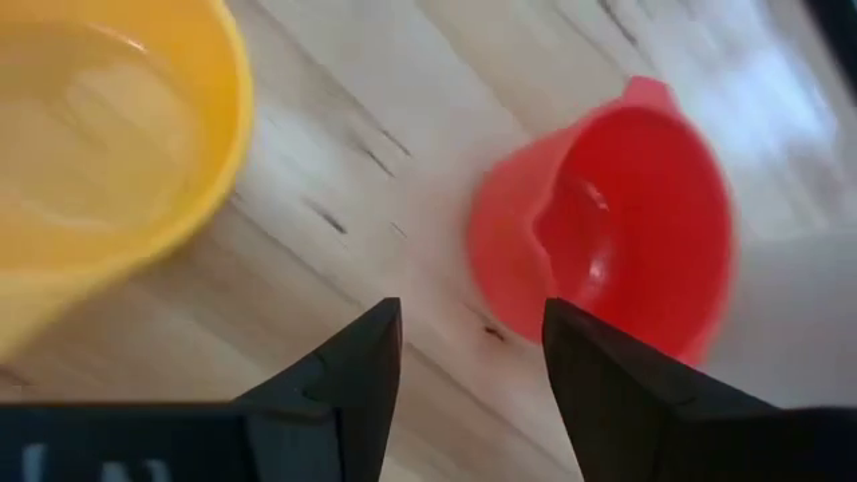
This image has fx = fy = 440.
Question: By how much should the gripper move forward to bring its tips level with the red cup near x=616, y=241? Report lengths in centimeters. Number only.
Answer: 6.7

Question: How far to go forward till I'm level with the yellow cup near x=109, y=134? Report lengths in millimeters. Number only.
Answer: 26

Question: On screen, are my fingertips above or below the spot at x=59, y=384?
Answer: above

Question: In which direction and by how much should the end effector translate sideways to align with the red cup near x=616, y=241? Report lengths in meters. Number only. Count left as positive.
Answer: -0.062

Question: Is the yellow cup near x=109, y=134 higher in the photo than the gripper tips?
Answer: yes

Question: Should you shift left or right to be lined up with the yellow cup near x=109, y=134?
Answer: left

